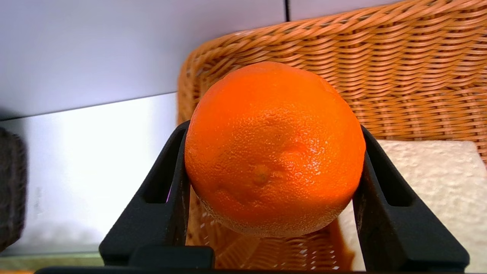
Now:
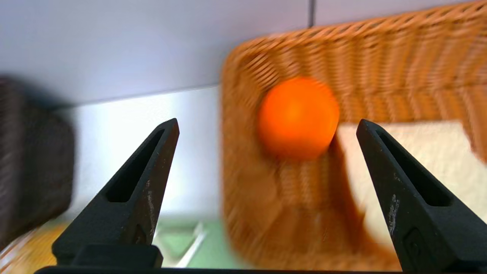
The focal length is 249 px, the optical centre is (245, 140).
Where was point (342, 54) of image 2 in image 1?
[327, 52]
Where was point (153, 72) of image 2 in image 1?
[108, 78]
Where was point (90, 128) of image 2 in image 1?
[43, 142]
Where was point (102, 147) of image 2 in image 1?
[58, 164]
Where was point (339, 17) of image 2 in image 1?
[320, 8]
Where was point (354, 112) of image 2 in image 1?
hidden
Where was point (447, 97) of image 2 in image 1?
[449, 99]
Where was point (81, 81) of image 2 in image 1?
[23, 90]
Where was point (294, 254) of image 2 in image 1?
out of view
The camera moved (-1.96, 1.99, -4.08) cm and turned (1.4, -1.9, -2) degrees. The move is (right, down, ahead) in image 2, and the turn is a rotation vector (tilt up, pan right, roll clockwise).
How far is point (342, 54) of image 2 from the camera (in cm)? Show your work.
In image 1: (327, 52)
Lens distortion: small
Without the rotation = (327, 52) rotated by (-1.4, 1.9, 2) degrees = (338, 61)
Disparity in y = 61 - 54 = 7 px, too small to triangulate
Depth by eye ≈ 23.3 cm
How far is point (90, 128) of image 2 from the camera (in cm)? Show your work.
In image 1: (43, 142)
Lens distortion: small
Without the rotation = (43, 142) rotated by (-1.4, 1.9, 2) degrees = (56, 141)
Disparity in x = 56 - 90 = -34 px
Pixels from centre = 56 - 245 = -189 px
Depth = (focal length * move right - pixels from centre * move ahead) / disparity = (249 * (-1.96) - (-189) * (-4.08)) / (-34) = (-488.04 - 771.12) / (-34) = -1259.16 / (-34) = 37.0 cm
